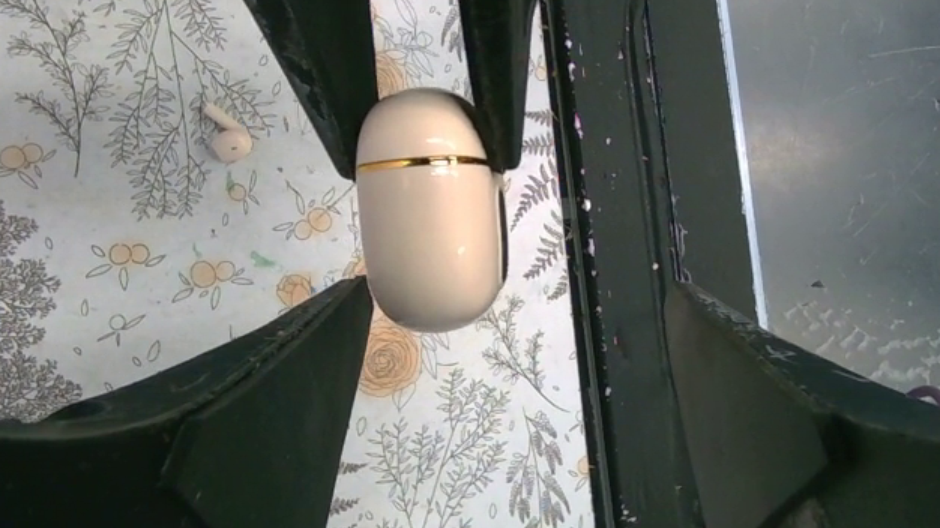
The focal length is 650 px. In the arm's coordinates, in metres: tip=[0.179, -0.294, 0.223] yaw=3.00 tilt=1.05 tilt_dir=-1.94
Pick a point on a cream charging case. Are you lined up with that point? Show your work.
Cream charging case: pixel (430, 186)
Spot straight below the gripper: (373, 300)
Error right in the image ≈ -0.030 m, ignoring height (the point only appears right of the landing spot because of the viewpoint)
Error up in the image ≈ 0.017 m
Image right, in the arm's axes = (cos(yaw), sin(yaw)) = (cos(3.00), sin(3.00)) = (-0.990, 0.141)
Image up, in the arm's axes = (-sin(yaw), cos(yaw)) = (-0.141, -0.990)
Move = error right × image right + error up × image up = -0.030 × (-0.990, 0.141) + 0.017 × (-0.141, -0.990) = (0.027, -0.021) m
Target = tip + move = (0.179, -0.294) + (0.027, -0.021) = (0.206, -0.315) m
Distance to move = √(0.027² + (-0.021)²) = 0.034 m
Lined up (within 0.02 m)? 0.034 ≥ 0.02, so no
